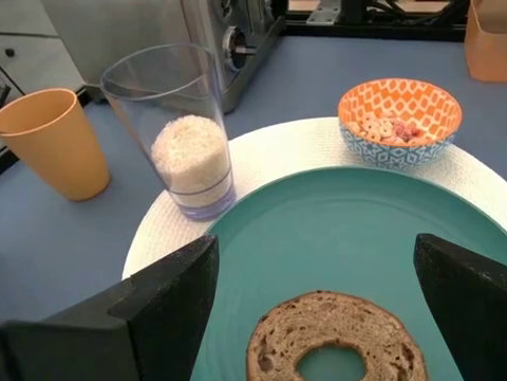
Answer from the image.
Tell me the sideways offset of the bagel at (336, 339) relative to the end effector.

2.4cm right

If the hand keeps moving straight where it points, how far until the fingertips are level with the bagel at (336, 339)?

~8.2cm

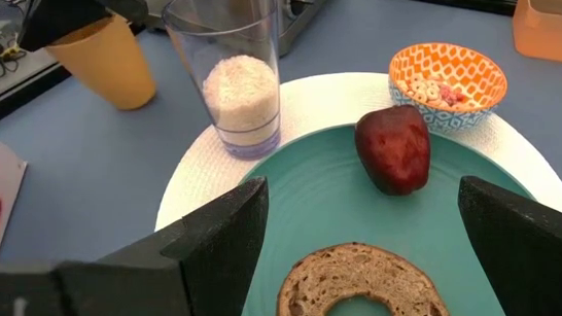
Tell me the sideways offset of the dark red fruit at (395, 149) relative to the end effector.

4.0cm right

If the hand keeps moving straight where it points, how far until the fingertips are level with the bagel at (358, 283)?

~8.2cm

